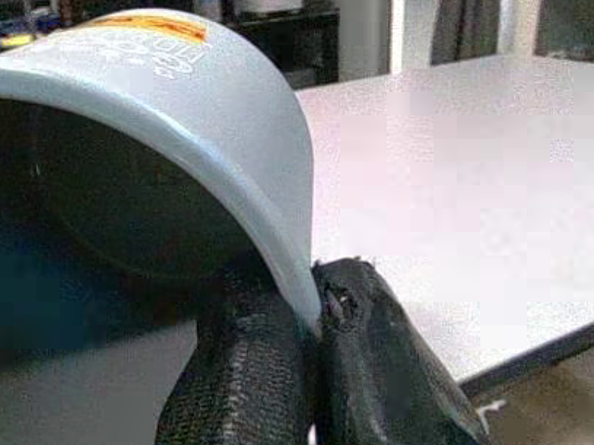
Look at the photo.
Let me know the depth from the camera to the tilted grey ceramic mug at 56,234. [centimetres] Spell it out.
Fourteen centimetres.
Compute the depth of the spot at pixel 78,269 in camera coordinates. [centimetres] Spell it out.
Fourteen centimetres.
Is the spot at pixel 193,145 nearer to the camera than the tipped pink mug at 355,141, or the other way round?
No tipped pink mug in this image.
